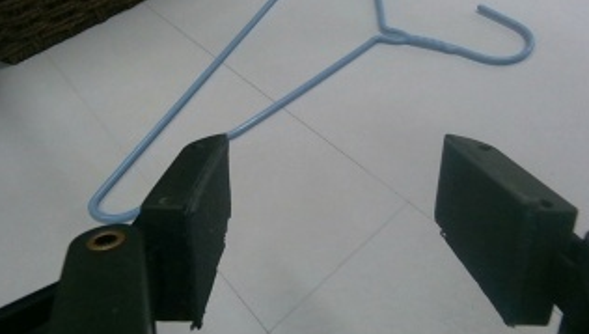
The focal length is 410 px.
The spot at pixel column 481, row 159 and the spot at pixel column 323, row 269: which of them is farther from the lens?
a: the spot at pixel column 323, row 269
b: the spot at pixel column 481, row 159
-> a
Estimate depth: the spot at pixel column 435, row 62.
a: 16.1 cm
b: 9.8 cm
c: 26.4 cm
-> c
what is distance between the spot at pixel column 323, row 269 and the spot at pixel column 435, row 62
a: 16.0 cm
b: 53.6 cm
c: 29.3 cm
-> a
distance camera the spot at pixel column 299, row 111
a: 25.2 cm
b: 36.2 cm
-> a
Find out if the spot at pixel column 479, row 172 is farther than 5.3 cm from the camera
a: Yes
b: No
-> a
I want to know how far the spot at pixel column 299, row 254 is from the camera.
a: 32.4 cm
b: 19.5 cm
-> b
